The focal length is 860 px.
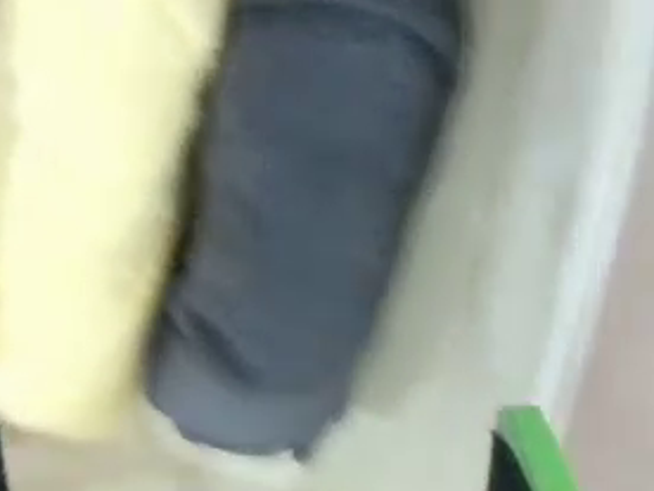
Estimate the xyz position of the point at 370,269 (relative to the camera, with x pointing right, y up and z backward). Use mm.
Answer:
(14, -8, -271)

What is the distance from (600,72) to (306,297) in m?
0.120

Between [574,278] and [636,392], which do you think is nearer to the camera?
[574,278]

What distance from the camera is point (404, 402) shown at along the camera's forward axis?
35.5 centimetres

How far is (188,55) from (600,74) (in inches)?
5.27

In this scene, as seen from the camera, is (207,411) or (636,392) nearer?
(207,411)

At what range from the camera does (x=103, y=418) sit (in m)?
0.310

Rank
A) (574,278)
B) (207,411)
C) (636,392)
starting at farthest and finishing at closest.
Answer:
(636,392) → (207,411) → (574,278)

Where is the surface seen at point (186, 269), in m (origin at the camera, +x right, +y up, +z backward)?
(-0.047, -0.008, -0.284)

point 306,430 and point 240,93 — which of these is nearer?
point 240,93

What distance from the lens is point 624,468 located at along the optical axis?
36.1 centimetres

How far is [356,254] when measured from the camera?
0.266 m

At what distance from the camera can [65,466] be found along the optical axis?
14.24 inches

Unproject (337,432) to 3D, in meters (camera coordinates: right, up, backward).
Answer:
(0.005, -0.081, -0.365)

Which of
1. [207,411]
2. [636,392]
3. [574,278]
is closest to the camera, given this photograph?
[574,278]

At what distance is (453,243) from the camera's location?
1.081ft

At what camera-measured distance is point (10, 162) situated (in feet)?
0.886

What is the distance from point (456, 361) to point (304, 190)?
0.124 m

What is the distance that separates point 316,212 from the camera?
0.259 metres

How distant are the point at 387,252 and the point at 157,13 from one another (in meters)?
0.104

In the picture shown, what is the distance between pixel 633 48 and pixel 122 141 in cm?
16.3

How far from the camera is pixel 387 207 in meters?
0.265

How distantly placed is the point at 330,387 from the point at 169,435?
123mm
